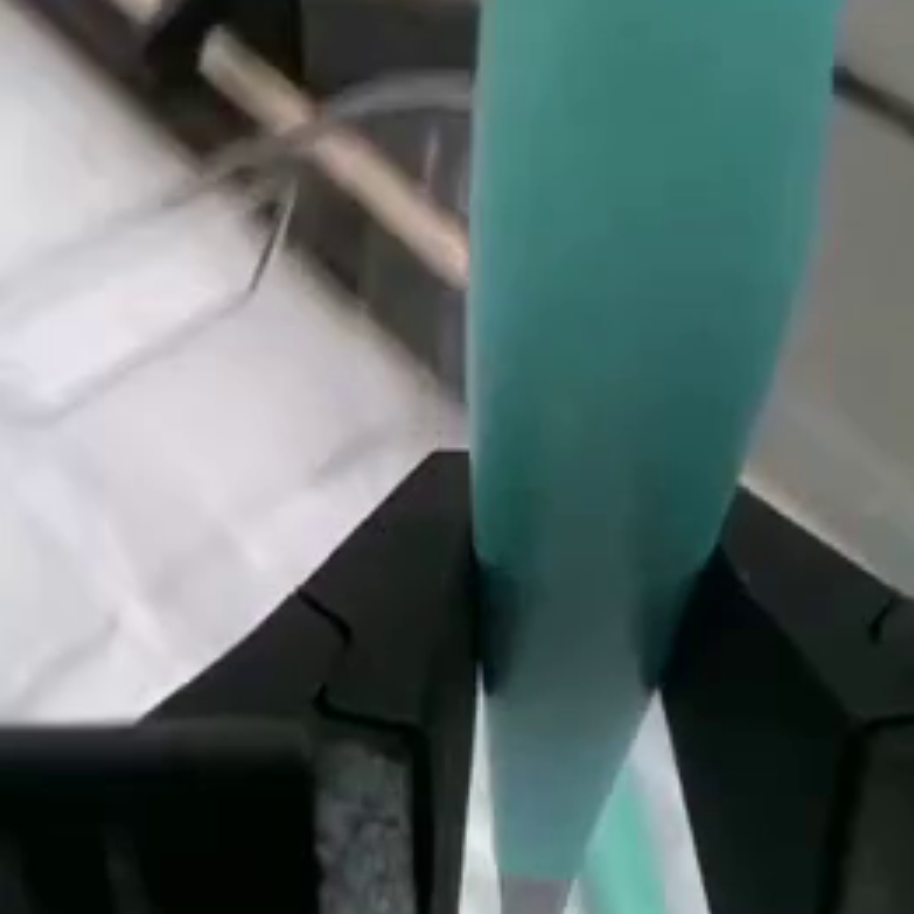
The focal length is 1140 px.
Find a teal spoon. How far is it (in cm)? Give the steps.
Pixel: (653, 407)
Edges: (466, 358), (769, 389)
Apparent size = sqrt((769 - 466)^2 + (389 - 358)^2) = 305 px
Actual size: about 1.9 cm
Distance from the camera = focal length * actual size / apparent size = 1140 * 1.9 / 305 = 7.1 cm
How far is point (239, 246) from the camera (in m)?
0.360
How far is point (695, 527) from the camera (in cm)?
7.8
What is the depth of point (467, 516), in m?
0.089
